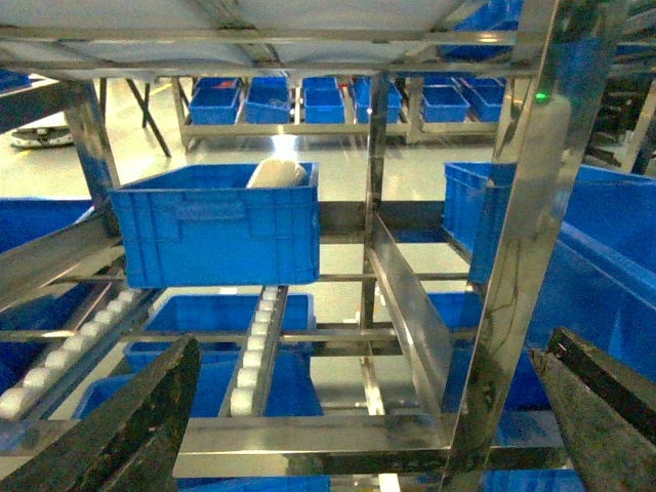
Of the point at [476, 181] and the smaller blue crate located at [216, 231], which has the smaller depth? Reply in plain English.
The smaller blue crate located at [216, 231] is in front.
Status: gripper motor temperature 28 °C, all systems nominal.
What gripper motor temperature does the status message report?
It reports 28 °C.
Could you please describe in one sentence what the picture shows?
The picture shows blue plastic crates on a multi-level metal rack fitted with rows of pale rollers, with more blue containers visible in the background.
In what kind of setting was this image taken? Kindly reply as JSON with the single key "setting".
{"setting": "indoor storage area with metal racks"}
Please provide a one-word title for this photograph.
Storage
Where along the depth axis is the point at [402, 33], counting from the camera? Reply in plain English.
Roughly 453 mm from the viewpoint.
